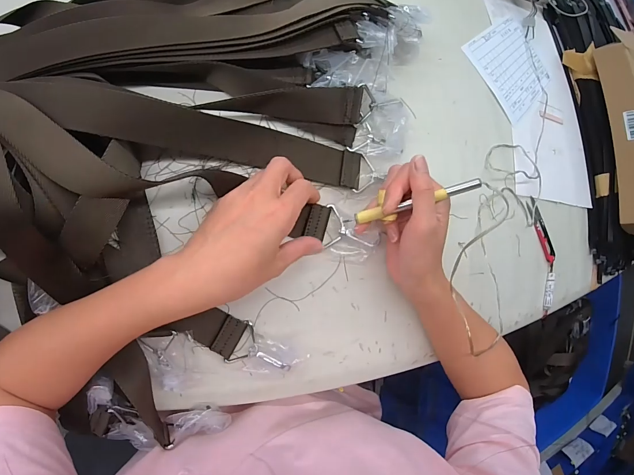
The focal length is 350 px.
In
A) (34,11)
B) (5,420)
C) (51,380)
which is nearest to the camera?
(5,420)

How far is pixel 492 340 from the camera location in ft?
1.179

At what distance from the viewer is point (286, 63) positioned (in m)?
0.340

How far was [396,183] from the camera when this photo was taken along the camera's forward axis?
305 mm

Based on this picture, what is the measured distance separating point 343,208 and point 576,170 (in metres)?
0.495

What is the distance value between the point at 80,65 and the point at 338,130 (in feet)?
0.894

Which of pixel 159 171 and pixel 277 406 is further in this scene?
pixel 277 406

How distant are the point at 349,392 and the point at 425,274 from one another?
0.245 m

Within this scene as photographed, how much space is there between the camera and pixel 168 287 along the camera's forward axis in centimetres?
23.1

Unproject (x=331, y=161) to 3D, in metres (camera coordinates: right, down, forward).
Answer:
(0.016, -0.077, 0.357)

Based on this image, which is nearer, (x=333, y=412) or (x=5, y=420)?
(x=5, y=420)

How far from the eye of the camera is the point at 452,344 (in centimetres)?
35.4

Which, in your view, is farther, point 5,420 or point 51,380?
point 51,380

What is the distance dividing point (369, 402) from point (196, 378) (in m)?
0.289

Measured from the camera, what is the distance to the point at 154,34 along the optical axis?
0.282 metres

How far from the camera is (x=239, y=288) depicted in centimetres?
25.8

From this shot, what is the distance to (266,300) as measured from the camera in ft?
1.110

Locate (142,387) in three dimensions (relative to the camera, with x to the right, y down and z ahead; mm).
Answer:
(-157, 147, 282)

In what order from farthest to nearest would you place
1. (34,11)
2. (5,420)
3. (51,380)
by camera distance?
1. (34,11)
2. (51,380)
3. (5,420)

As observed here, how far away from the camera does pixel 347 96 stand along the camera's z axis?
336mm

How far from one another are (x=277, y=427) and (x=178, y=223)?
0.753ft

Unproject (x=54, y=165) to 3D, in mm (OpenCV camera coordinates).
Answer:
(-202, -53, 214)

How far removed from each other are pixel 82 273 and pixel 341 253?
247 millimetres
